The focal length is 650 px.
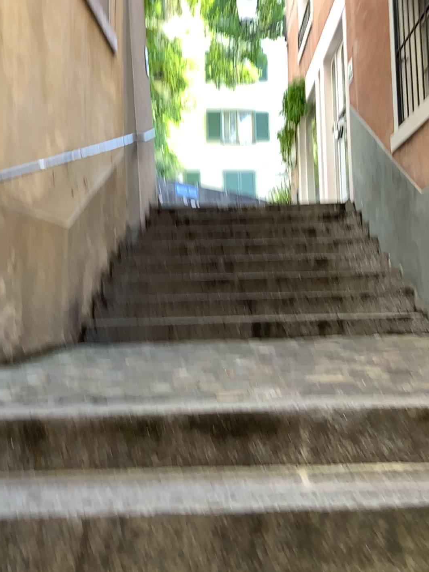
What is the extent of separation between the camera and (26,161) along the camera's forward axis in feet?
11.1

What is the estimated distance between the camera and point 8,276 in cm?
308

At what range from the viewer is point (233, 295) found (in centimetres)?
485

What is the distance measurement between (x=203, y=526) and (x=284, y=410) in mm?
427

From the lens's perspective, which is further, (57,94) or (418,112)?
(418,112)

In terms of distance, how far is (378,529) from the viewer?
1.40 m

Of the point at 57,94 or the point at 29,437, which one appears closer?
the point at 29,437

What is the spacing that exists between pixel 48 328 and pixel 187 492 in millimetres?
2305

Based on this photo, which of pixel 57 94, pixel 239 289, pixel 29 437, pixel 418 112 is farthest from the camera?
pixel 239 289

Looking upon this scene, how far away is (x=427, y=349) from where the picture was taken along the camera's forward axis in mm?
2818

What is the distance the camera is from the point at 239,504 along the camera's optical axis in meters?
1.47

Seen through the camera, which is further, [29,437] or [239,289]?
[239,289]

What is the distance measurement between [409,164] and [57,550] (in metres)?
4.04

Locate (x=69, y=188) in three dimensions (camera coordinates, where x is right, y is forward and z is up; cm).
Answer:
(-94, 422, 63)

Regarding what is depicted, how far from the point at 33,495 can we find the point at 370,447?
0.84 meters

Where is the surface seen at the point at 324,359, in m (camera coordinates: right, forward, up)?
(0.46, 2.74, -0.31)

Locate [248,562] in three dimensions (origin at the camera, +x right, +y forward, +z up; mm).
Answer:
(73, 1413, -584)

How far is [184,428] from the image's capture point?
1.74 m

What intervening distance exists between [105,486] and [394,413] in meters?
0.76

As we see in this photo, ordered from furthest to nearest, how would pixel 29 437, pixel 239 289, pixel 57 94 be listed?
pixel 239 289 → pixel 57 94 → pixel 29 437

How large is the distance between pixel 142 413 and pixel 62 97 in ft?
9.97

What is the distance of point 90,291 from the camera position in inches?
188

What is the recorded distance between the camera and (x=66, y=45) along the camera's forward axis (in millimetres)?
4318
